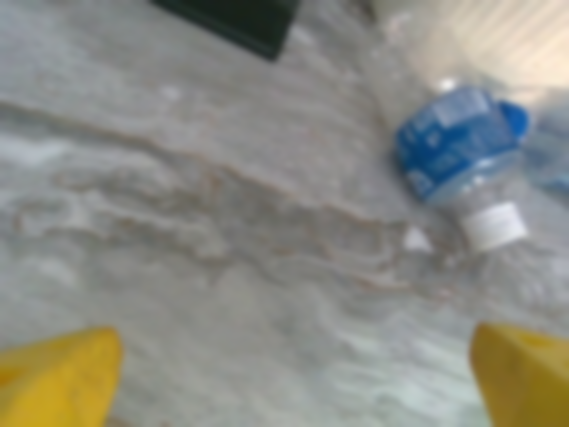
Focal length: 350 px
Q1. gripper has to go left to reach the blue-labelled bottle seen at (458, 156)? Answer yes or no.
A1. no

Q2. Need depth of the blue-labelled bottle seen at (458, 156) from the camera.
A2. 0.196 m

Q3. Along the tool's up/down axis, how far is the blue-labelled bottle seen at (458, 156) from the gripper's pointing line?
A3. up 0.017 m

